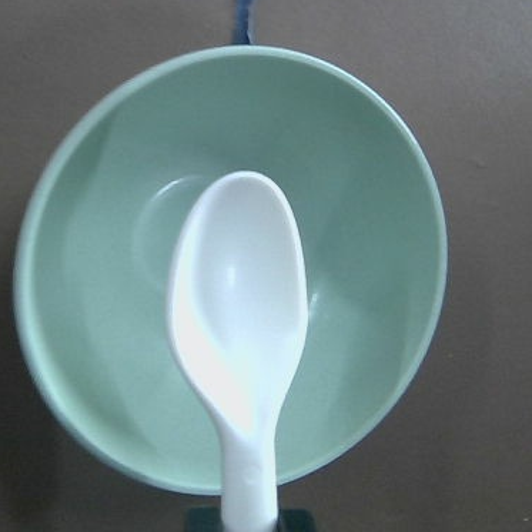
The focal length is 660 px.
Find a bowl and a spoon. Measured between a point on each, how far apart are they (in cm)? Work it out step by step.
Bowl: at (277, 111), depth ~ 22.8 cm
Spoon: at (238, 288), depth ~ 15.3 cm
Gap in the image plane ~ 5.3 cm
Depth gap = 22.8 - 15.3 = 7.5 cm
Total distance = sqrt(gap in the image plane**2 + depth gap**2) = sqrt(5.3**2 + 7.5**2) = 9.2 cm
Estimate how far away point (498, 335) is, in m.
0.29
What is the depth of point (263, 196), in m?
0.16
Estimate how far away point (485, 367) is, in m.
0.29
